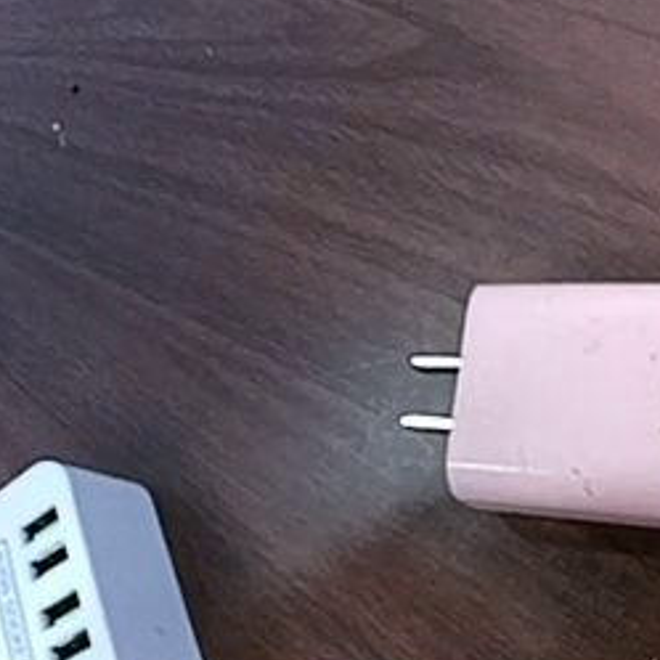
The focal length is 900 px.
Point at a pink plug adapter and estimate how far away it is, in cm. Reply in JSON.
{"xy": [579, 388], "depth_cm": 14.8}
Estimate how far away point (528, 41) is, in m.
0.20
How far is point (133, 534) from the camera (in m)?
0.22
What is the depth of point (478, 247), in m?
0.20
